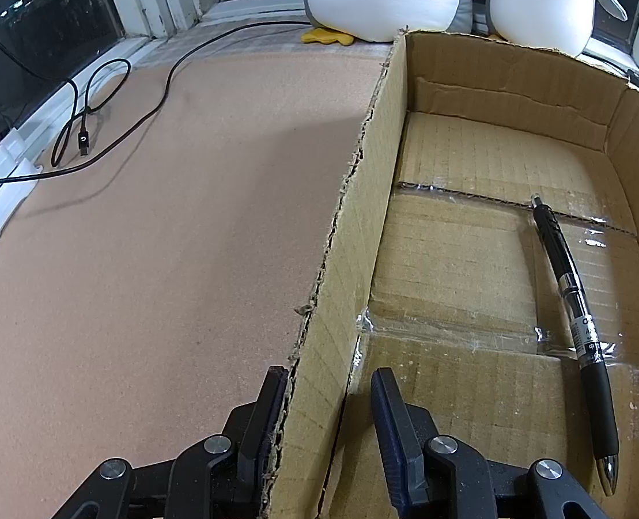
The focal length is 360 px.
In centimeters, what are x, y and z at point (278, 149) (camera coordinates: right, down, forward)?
(-2.7, -7.1, 22.1)

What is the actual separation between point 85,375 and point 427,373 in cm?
16.5

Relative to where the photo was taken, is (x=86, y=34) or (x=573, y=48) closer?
(x=573, y=48)

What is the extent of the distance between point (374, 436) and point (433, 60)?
216mm

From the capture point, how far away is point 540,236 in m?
0.156

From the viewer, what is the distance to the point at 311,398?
8.6 centimetres

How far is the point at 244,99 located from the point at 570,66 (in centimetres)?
24.6

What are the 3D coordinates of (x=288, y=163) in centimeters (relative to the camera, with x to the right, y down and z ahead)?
(-1.9, -5.9, 21.2)

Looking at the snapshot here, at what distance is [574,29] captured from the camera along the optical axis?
0.781ft

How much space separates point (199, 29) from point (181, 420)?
533 millimetres

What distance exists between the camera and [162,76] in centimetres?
33.6

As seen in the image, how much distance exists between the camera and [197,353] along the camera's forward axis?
0.149 metres

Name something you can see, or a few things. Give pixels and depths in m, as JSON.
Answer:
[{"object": "black pen", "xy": [574, 317], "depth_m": 0.119}]

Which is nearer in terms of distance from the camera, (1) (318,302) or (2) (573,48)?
(1) (318,302)

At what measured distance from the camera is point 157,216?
0.661 ft

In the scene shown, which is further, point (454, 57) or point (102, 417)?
point (454, 57)

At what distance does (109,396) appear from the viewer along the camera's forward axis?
14.0 centimetres

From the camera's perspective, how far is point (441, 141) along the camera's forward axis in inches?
7.94
